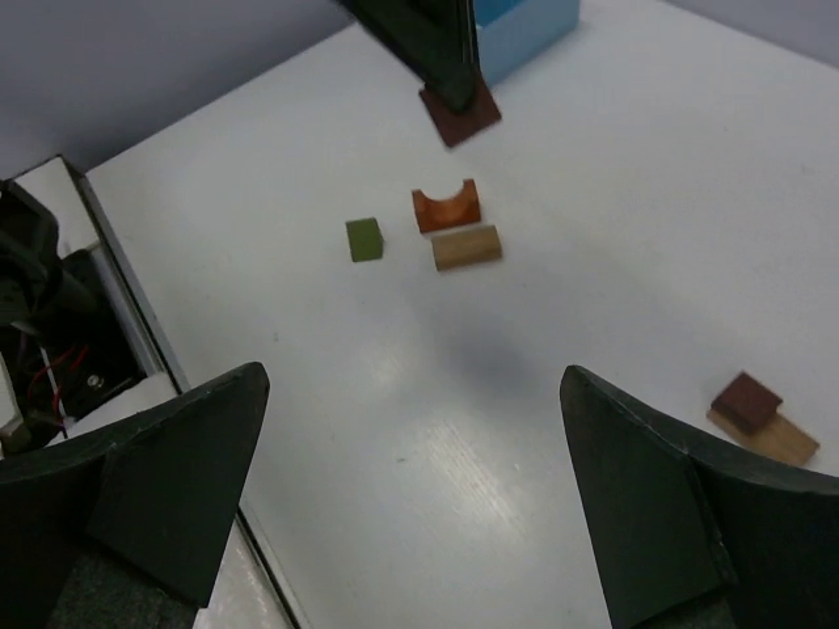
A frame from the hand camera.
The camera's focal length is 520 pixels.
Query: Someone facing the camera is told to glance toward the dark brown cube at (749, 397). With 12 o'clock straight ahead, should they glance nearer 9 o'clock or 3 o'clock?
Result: 9 o'clock
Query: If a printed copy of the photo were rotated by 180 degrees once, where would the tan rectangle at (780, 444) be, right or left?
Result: left
